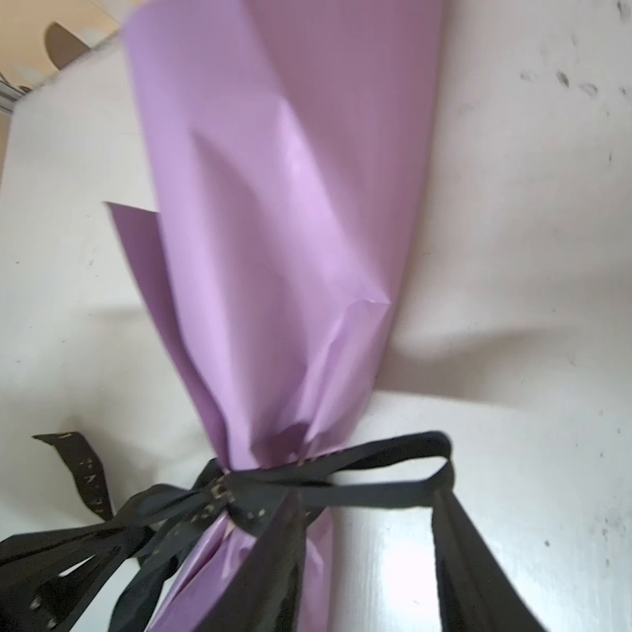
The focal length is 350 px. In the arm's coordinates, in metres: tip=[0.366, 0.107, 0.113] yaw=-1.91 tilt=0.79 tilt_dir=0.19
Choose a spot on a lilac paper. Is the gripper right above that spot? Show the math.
Lilac paper: at (284, 93)
Spot straight below the gripper: (455, 445)
Gap right in the image ≈ -0.033 m
Gap up in the image ≈ 0.132 m
Image right, in the arm's axes = (cos(yaw), sin(yaw)) = (cos(-1.91), sin(-1.91)) = (-0.333, -0.943)
Image up, in the arm's axes = (-sin(yaw), cos(yaw)) = (0.943, -0.333)
Move = gap right × image right + gap up × image up = -0.033 × (-0.333, -0.943) + 0.132 × (0.943, -0.333) = (0.135, -0.013) m
New position = tip + move = (0.366, 0.107) + (0.135, -0.013) = (0.501, 0.094) m
Length of the move = √(0.135² + (-0.013)²) = 0.136 m
Lined up (within 0.02 m)? 0.136 ≥ 0.02, so no
